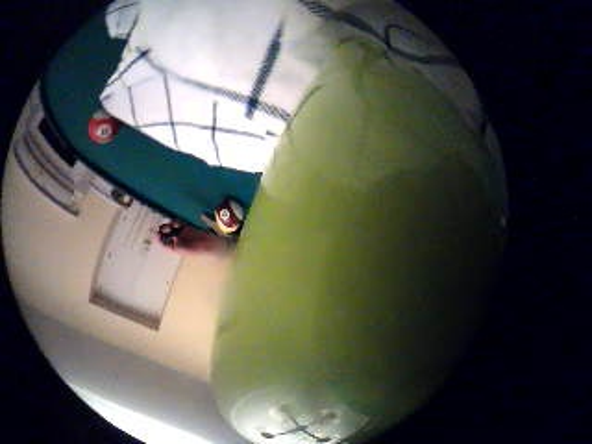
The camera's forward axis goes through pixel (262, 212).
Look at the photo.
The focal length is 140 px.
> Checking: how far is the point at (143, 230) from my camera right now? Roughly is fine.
Roughly 1.8 m
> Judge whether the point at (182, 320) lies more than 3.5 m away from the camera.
No
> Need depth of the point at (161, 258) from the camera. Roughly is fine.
Roughly 1.9 m
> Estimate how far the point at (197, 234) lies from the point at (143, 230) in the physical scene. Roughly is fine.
Roughly 2.3 m
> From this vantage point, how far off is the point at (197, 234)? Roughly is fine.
Roughly 0.3 m
